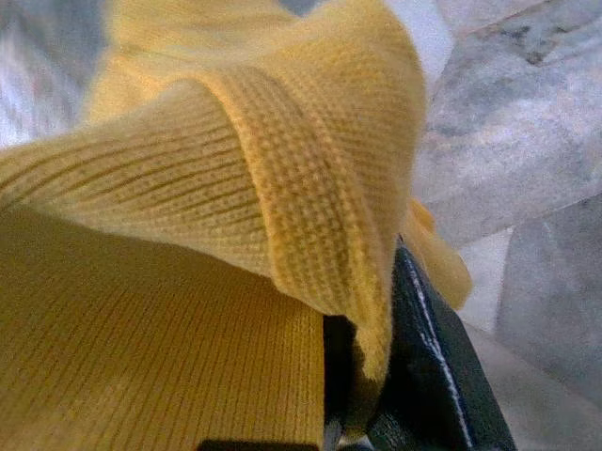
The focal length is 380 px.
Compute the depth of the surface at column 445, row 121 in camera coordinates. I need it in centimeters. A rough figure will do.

63

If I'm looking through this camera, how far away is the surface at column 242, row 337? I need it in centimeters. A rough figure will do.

6

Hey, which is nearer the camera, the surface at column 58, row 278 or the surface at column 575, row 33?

surface at column 58, row 278

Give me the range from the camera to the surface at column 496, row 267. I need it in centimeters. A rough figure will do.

63

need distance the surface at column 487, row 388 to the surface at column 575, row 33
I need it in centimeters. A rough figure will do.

77

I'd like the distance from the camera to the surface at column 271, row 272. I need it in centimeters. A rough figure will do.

6

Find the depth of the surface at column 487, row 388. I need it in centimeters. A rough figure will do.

6

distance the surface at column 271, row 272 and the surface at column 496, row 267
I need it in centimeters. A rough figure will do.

66

